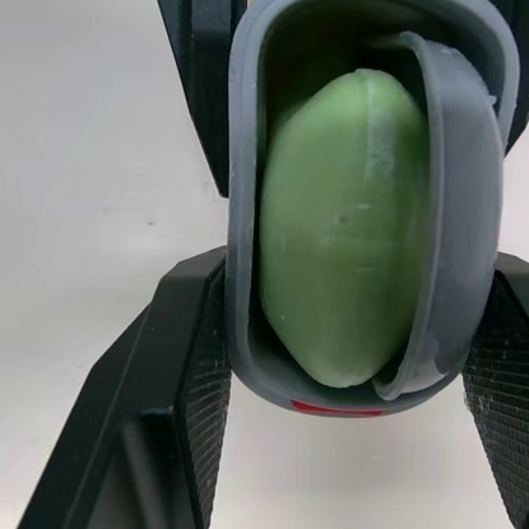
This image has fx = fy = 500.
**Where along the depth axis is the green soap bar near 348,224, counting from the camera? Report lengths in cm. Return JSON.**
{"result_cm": 6.3}

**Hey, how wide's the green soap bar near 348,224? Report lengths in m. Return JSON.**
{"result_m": 0.022}

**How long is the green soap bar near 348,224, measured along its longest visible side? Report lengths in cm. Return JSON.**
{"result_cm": 4.5}

